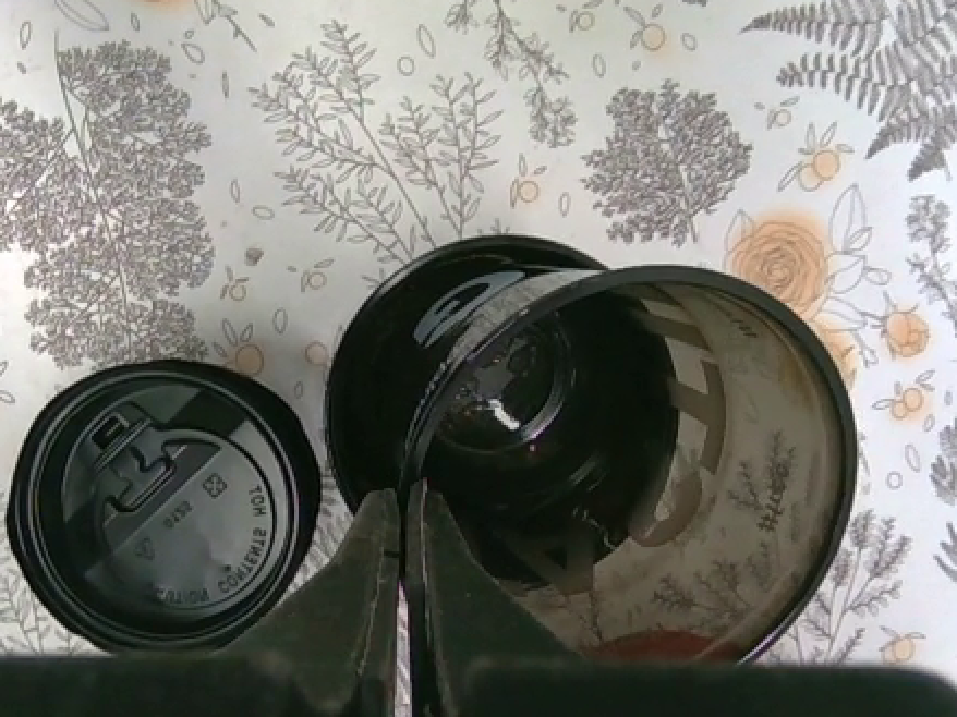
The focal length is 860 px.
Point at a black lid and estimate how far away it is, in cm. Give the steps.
Pixel: (164, 482)
Edge pixels: (9, 505), (319, 505)
Apparent span = 319 - 9 = 310 px
Physical span ~ 9.8 cm
Depth = focal length * physical span / apparent span = 860 * 9.8 / 310 = 27.2 cm
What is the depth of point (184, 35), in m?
0.30
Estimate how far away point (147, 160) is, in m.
0.30
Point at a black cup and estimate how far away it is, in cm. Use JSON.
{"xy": [635, 434], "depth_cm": 20.9}
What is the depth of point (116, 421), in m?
0.27
